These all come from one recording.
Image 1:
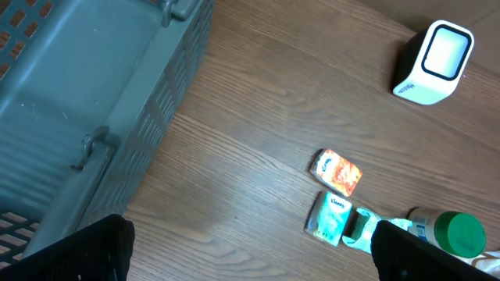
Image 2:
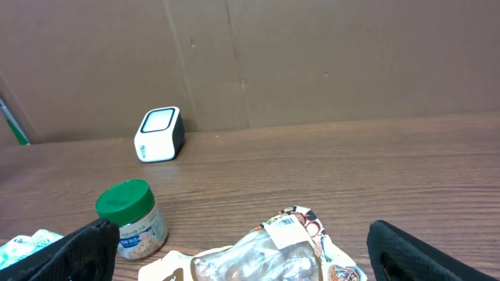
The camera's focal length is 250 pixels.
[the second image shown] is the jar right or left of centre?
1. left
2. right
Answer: 1
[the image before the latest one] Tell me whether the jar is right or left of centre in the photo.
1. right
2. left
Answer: 1
